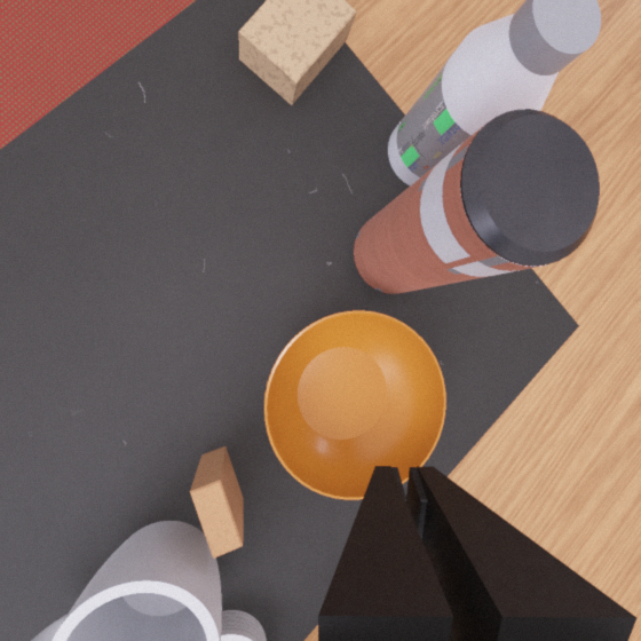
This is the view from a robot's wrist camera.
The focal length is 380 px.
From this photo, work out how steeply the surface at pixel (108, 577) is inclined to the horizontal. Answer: approximately 88°
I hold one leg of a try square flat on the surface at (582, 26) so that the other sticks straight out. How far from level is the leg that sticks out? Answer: approximately 90°
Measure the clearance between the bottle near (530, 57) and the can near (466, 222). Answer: approximately 0.023 m
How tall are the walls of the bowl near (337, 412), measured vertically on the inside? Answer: approximately 0.036 m
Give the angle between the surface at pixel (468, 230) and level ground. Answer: approximately 89°
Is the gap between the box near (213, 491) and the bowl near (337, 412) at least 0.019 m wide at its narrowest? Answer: yes
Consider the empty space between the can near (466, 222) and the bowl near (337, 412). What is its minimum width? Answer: approximately 0.018 m
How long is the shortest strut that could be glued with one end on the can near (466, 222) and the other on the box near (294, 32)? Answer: approximately 0.087 m
